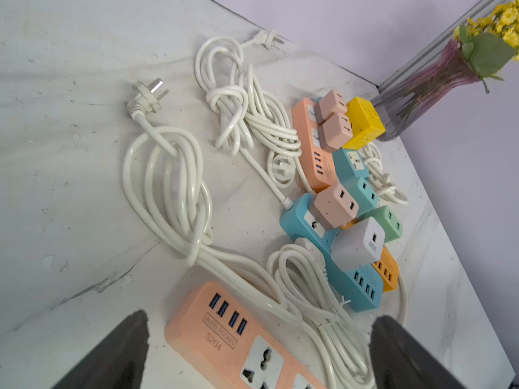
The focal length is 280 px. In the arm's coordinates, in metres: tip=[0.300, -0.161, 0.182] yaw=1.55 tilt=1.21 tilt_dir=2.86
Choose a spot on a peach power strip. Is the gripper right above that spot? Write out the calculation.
Peach power strip: pixel (216, 334)
Going straight down, the gripper lands at: (135, 369)
Gap right in the image ≈ 0.050 m
Gap up in the image ≈ 0.022 m
Image right, in the arm's axes = (cos(yaw), sin(yaw)) = (cos(1.55), sin(1.55)) = (0.021, 1.000)
Image up, in the arm's axes = (-sin(yaw), cos(yaw)) = (-1.000, 0.021)
Move = gap right × image right + gap up × image up = 0.050 × (0.021, 1.000) + 0.022 × (-1.000, 0.021) = (-0.021, 0.050) m
Target = tip + move = (0.300, -0.161) + (-0.021, 0.050) = (0.279, -0.111) m
Length of the move = √((-0.021)² + 0.050²) = 0.054 m
Lined up (within 0.02 m)? 0.054 ≥ 0.02, so no
